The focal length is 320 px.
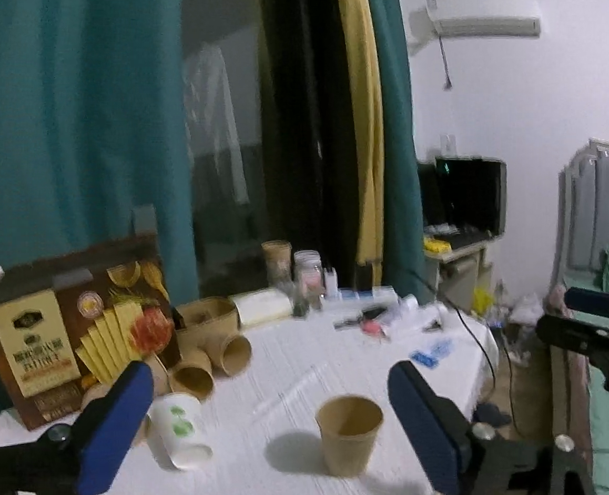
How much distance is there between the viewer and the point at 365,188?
1176mm

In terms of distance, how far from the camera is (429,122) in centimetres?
207.1

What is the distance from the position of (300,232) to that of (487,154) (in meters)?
1.427

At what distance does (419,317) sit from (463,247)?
0.901 metres

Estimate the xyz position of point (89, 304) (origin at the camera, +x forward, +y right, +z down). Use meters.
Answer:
(0.413, -0.330, 0.084)

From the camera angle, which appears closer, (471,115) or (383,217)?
(383,217)

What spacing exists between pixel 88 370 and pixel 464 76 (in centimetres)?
247.3

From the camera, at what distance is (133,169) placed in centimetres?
55.0

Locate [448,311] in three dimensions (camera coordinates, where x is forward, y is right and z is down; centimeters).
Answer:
(65.7, 32.1, 13.3)

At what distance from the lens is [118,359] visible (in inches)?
17.90

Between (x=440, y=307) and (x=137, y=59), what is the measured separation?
2.680 feet

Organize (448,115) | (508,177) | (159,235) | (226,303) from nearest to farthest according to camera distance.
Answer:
(159,235)
(226,303)
(508,177)
(448,115)

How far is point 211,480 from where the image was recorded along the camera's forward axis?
30.1 cm

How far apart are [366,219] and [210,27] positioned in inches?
51.36

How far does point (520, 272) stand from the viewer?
184.7cm

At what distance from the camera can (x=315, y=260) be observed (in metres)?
0.830

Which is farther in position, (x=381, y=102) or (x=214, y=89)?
(x=214, y=89)

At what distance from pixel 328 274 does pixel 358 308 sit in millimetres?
110

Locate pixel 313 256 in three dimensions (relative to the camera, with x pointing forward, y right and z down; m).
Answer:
(0.840, 0.024, 0.023)

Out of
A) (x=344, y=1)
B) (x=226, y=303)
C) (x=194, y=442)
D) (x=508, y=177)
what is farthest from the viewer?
(x=508, y=177)

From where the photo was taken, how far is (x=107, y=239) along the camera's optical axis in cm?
55.9

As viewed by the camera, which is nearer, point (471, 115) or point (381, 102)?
point (381, 102)

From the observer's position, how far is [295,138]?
1.339 meters
